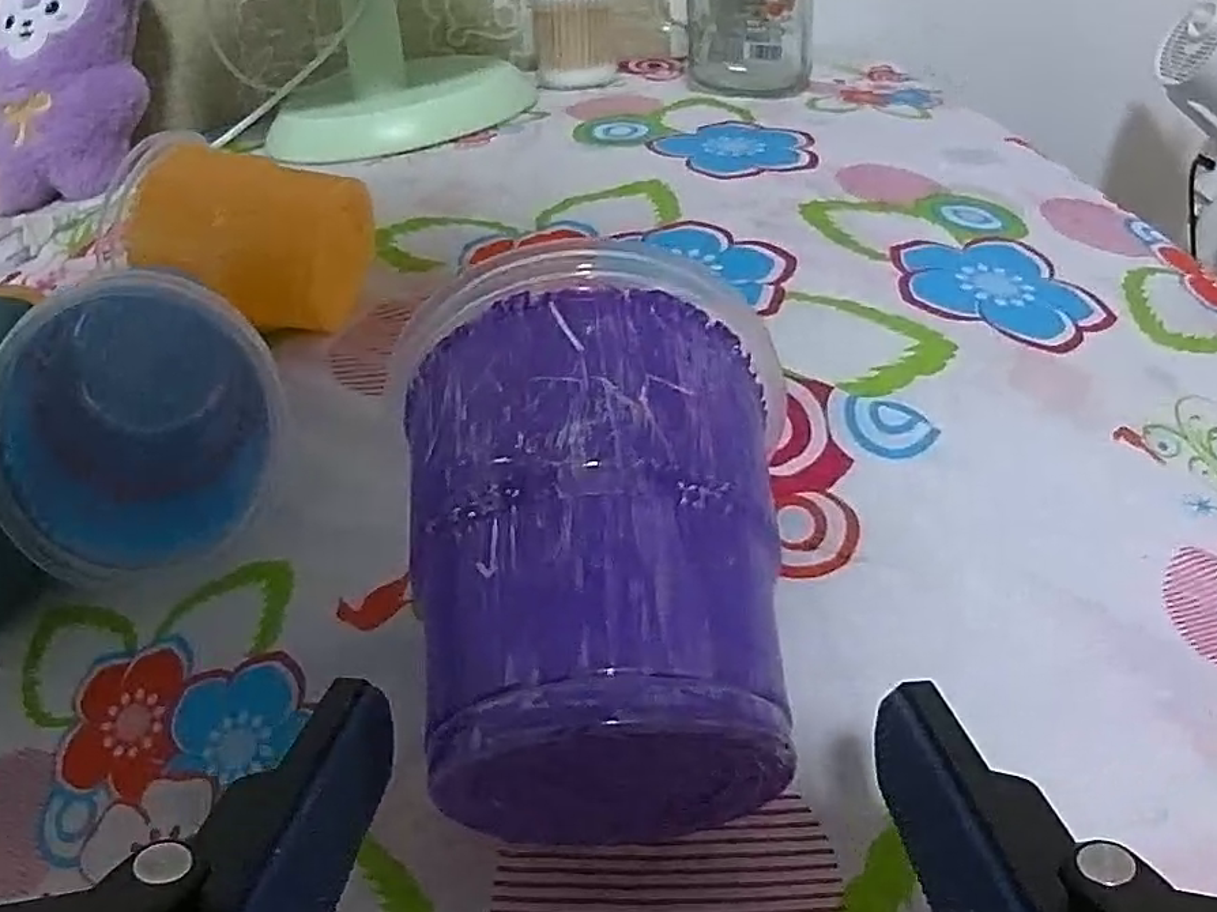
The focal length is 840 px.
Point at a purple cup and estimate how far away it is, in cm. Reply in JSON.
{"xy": [588, 396], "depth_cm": 12.1}
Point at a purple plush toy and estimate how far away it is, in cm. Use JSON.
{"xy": [67, 94], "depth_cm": 41.5}
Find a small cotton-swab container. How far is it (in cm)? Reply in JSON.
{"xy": [573, 3], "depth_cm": 48.0}
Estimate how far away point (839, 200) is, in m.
0.339
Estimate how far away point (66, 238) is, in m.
0.396
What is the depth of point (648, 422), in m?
0.120
